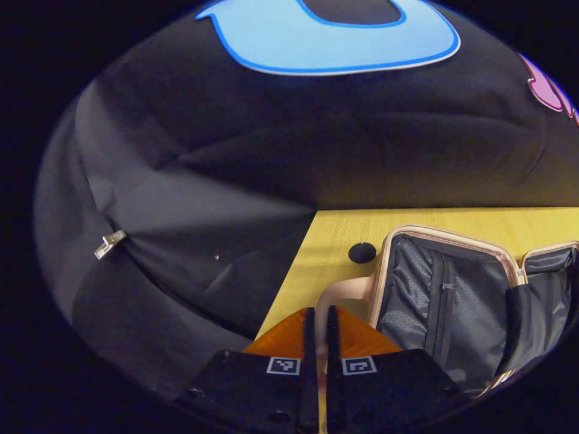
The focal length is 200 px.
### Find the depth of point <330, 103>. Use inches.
7.8 in.

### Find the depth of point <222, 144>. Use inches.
11.6 in.

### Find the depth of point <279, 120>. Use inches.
9.3 in.

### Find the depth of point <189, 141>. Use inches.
11.4 in.

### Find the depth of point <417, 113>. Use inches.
6.5 in.

